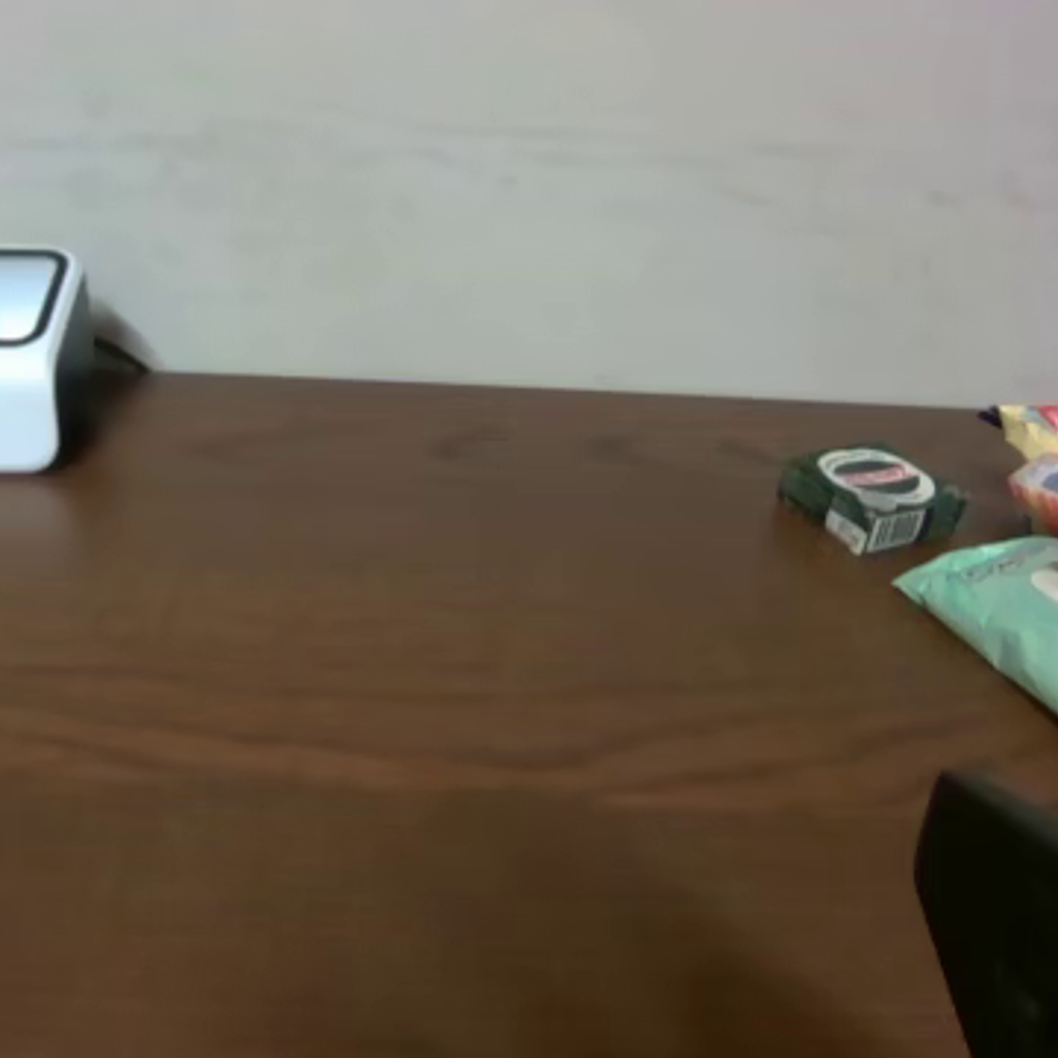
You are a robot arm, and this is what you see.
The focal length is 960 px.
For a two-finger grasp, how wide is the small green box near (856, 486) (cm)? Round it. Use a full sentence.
Measured across, the small green box near (856, 486) comes to 8 centimetres.
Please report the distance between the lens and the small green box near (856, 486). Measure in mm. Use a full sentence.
The small green box near (856, 486) lies at roughly 465 millimetres from the camera.
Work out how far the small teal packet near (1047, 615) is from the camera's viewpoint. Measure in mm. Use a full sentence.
In camera coordinates, the small teal packet near (1047, 615) has a depth of 375 millimetres.
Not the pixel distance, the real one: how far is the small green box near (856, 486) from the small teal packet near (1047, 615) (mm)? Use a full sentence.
Between the small green box near (856, 486) and the small teal packet near (1047, 615), the distance is 111 millimetres.
